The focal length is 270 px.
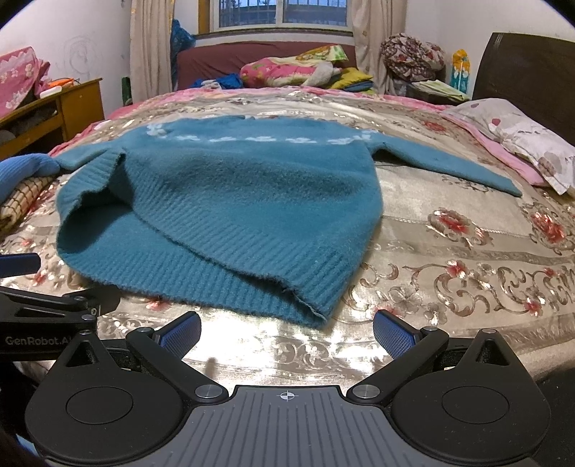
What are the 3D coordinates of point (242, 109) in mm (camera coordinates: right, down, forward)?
(-144, -431, 742)

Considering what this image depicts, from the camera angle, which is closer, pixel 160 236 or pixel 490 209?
pixel 160 236

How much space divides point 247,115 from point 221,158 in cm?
48.8

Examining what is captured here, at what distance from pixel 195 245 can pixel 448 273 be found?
9.41 inches

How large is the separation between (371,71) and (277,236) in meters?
2.291

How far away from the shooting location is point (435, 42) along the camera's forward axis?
151.8 cm

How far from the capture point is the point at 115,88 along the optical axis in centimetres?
182.1

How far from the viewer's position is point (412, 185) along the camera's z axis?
1.148ft

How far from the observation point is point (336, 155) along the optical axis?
0.374 m

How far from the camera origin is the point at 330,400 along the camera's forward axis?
2.13 inches

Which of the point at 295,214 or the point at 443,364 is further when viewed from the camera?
the point at 295,214

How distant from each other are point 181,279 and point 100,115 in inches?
67.66

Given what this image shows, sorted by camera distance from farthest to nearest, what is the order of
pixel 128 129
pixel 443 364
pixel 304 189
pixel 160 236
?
pixel 128 129 → pixel 304 189 → pixel 160 236 → pixel 443 364

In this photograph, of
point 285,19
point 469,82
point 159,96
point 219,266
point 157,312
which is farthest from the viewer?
point 285,19

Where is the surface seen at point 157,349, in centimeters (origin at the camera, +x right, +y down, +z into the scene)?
(-4.0, 3.1, 7.2)

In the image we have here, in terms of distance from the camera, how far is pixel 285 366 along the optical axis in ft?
0.534

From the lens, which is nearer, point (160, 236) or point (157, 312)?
point (157, 312)

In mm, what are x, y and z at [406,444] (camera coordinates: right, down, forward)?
(23, 38, 38)

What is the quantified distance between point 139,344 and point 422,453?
0.083 metres

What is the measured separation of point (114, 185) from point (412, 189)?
0.399 meters

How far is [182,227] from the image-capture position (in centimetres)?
25.4

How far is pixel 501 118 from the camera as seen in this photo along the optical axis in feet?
2.032

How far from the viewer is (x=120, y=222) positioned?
0.269 m
